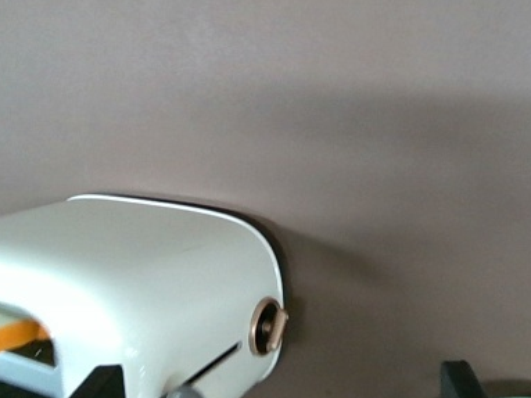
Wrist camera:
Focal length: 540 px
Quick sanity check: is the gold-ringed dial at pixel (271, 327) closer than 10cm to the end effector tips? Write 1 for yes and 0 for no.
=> 0
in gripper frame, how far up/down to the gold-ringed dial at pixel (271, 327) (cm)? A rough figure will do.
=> down by 8
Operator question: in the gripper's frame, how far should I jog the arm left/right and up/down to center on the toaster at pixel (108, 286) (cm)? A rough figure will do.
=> left by 10, then down by 2
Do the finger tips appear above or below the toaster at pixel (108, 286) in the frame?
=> below
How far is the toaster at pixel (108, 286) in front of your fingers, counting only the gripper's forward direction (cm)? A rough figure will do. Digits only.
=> 12
